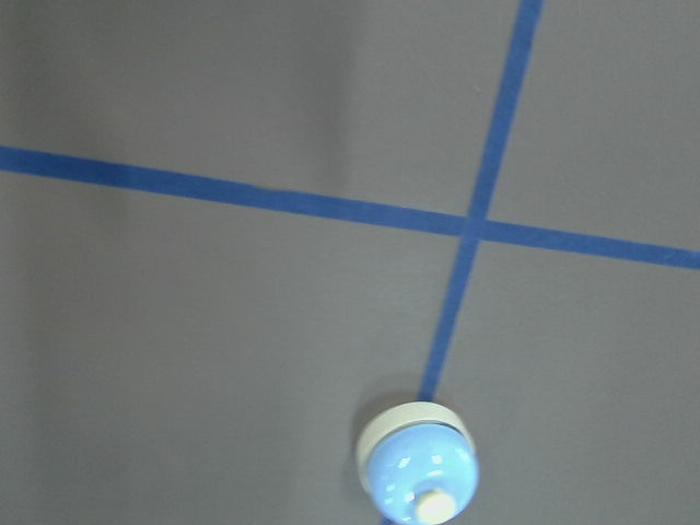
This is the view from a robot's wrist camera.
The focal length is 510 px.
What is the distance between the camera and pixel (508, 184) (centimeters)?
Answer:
24.1 cm, roughly.
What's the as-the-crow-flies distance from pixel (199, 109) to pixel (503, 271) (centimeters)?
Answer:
I'd say 16.4 cm.
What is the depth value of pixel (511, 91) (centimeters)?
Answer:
Depth: 22.4 cm.
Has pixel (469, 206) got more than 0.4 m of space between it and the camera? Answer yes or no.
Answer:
no
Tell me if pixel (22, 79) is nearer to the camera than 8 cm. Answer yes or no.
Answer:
no
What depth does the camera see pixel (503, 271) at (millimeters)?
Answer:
Close to 260 mm.
